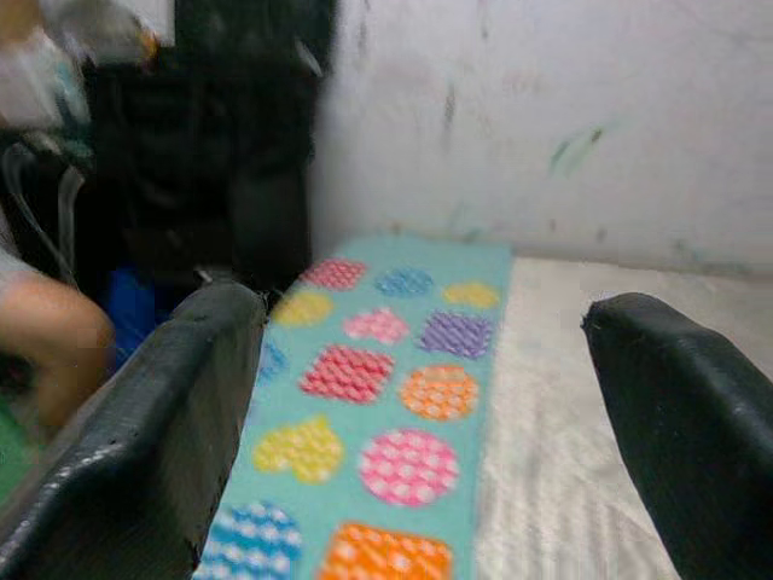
the yellow heart at (307,447) ↔ the teal cloth at (320,506) distance ... 4.0 inches
depth to the teal cloth at (320,506) ... 23.1 inches
the yellow heart at (307,447) - width ... 4.5 inches
